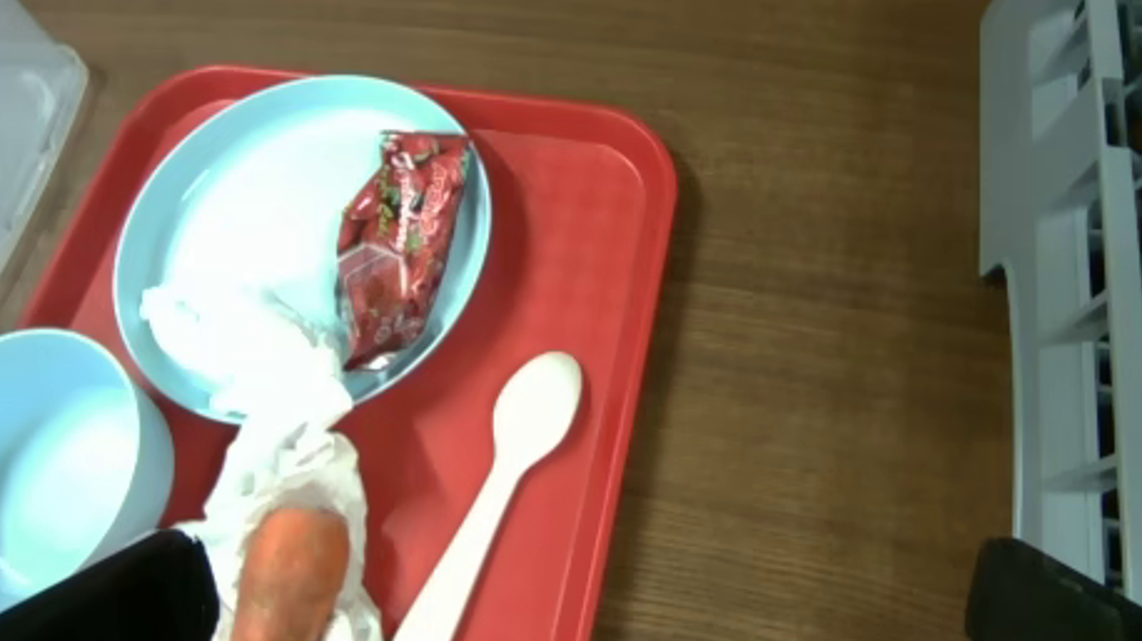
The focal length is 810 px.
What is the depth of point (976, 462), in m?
0.32
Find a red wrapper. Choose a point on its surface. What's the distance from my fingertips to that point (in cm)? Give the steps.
Where the fingertips would meet: at (582, 574), depth: about 9.5 cm
Red wrapper: at (397, 233), depth: about 37.6 cm
Forward = object depth - fingertip depth = 37.6 - 9.5 = 28.1 cm
Right of the fingertips: about -8.6 cm
Down from the fingertips: about -5.5 cm
Distance = sqrt(forward^2 + right^2 + down^2) = sqrt(28.1^2 + (-8.6)^2 + (-5.5)^2) = 29.9 cm
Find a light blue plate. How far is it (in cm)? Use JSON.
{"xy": [235, 215], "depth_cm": 41.0}
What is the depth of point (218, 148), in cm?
42.0
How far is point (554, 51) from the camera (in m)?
0.44
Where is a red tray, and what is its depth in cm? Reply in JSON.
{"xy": [579, 163], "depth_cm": 40.1}
